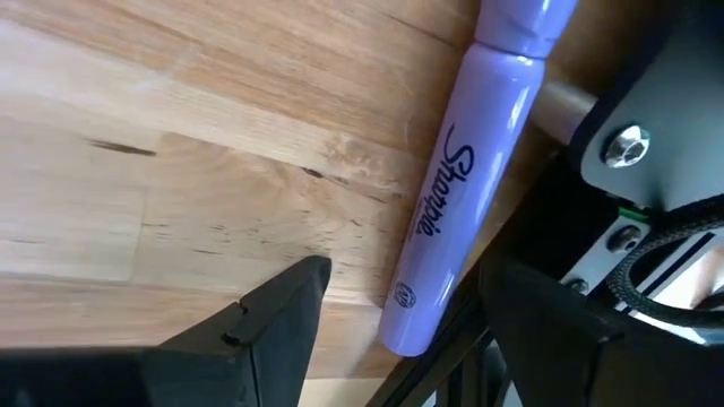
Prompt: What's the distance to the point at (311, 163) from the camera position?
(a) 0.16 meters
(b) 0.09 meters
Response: b

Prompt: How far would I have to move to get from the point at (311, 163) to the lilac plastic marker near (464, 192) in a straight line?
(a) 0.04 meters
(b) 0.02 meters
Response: a

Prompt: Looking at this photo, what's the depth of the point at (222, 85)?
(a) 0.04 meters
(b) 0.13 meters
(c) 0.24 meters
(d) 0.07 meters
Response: d

